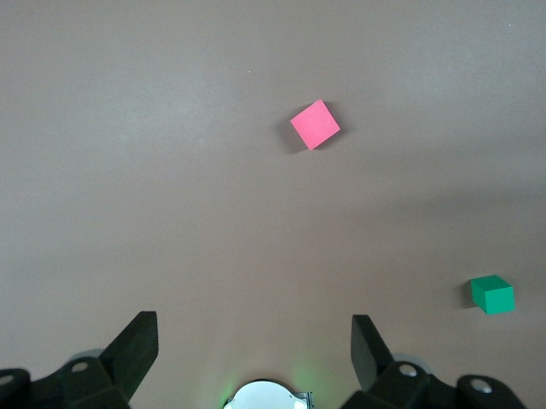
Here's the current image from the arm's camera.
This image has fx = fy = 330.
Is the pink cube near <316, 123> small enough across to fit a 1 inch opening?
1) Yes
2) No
2)
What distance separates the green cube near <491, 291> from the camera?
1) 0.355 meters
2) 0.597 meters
2)
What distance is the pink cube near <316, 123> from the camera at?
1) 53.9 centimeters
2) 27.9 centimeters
1)
